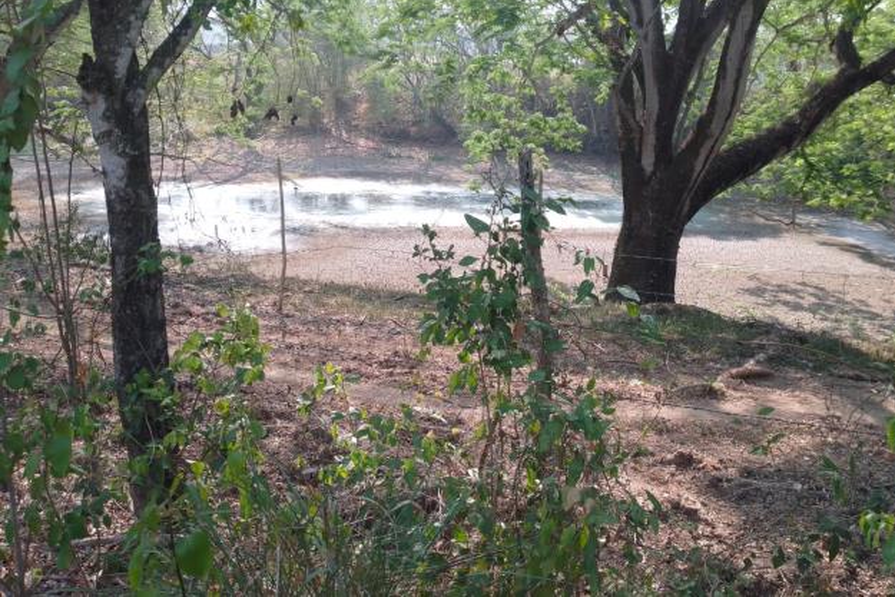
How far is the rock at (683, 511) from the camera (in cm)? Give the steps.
Edge pixels: (668, 503), (703, 519)
Real span ≈ 21.1 cm
Span in pixels = √((703 − 668)² + (519 − 503)²) = 38 px
Focal length ≈ 880 px
Depth = focal length × real span / span in pixels = 880 × 21.1 / 38 = 488.6 cm
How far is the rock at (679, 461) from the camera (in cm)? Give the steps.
Edge pixels: (662, 458), (700, 463)
Real span ≈ 24.2 cm
Span in pixels = √((700 − 662)² + (463 − 458)²) = 38 px
Depth = focal length × real span / span in pixels = 880 × 24.2 / 38 = 560.4 cm
